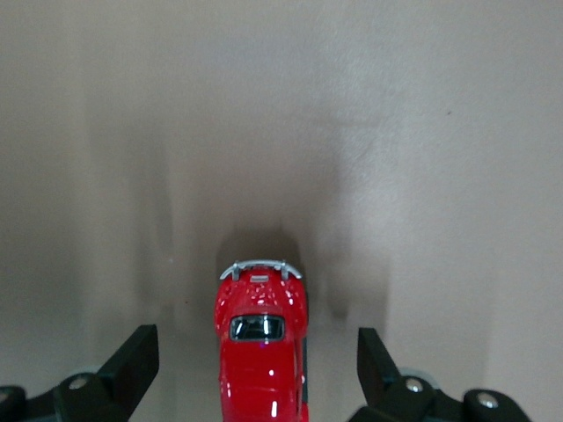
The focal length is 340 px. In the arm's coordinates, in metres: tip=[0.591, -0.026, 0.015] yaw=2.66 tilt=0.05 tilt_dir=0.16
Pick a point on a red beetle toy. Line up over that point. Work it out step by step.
Red beetle toy: pixel (261, 352)
Where the gripper would land: (261, 336)
Gap right in the picture ≈ 0.003 m
Gap up in the picture ≈ 0.004 m
Picture right, in the arm's axes = (cos(yaw), sin(yaw)) = (cos(2.66), sin(2.66)) = (-0.886, 0.463)
Picture up, in the arm's axes = (-sin(yaw), cos(yaw)) = (-0.463, -0.886)
Move = gap right * picture right + gap up * picture up = 0.003 * (-0.886, 0.463) + 0.004 * (-0.463, -0.886) = (-0.005, -0.002) m
New position = tip + move = (0.591, -0.026) + (-0.005, -0.002) = (0.586, -0.028) m
Distance to move = sqrt((-0.005)^2 + (-0.002)^2) = 0.005 m
Lined up before moving (within 0.02 m)? 0.005 < 0.02, so yes
